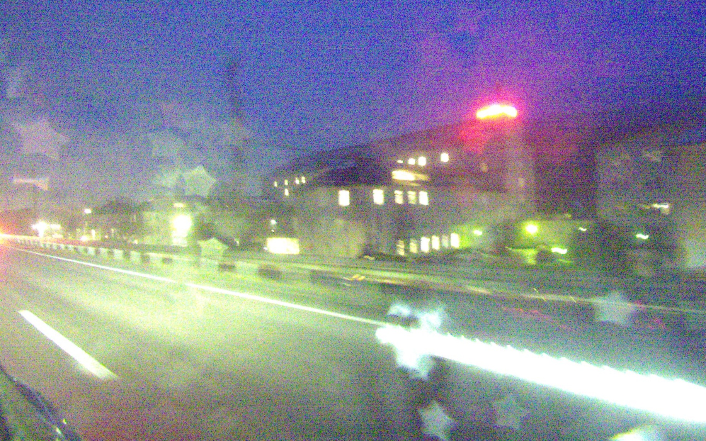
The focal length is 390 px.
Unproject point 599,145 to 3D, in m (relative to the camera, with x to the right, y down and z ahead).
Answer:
(43.15, -12.67, 67.30)

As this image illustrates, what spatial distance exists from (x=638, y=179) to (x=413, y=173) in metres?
38.8

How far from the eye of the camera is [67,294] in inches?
342

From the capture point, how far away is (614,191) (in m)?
66.4

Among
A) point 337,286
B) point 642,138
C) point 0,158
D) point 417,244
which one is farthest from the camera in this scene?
point 642,138

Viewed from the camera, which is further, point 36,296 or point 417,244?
point 417,244

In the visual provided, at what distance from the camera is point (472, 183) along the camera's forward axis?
72.2 meters

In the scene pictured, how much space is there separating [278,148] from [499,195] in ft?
222

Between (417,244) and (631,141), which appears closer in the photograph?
(417,244)

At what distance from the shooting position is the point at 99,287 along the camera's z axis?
9810mm

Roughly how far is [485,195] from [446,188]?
49.6 feet

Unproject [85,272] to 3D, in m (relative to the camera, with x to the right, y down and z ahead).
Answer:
(-9.19, 1.72, 13.27)

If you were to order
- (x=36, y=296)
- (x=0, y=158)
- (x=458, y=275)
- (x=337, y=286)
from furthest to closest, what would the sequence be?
(x=337, y=286) → (x=36, y=296) → (x=458, y=275) → (x=0, y=158)

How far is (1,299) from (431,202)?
55.4m

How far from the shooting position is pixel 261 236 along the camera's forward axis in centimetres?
6989

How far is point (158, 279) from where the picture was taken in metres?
11.1

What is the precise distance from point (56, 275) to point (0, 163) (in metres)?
11.1

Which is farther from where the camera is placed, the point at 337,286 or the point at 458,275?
the point at 337,286

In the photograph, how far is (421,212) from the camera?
5758 cm

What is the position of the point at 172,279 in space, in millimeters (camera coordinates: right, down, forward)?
(-5209, 1647, 11111)

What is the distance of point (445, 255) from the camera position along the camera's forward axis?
56.6m

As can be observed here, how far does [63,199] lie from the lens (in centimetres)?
5368

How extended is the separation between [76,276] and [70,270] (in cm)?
215
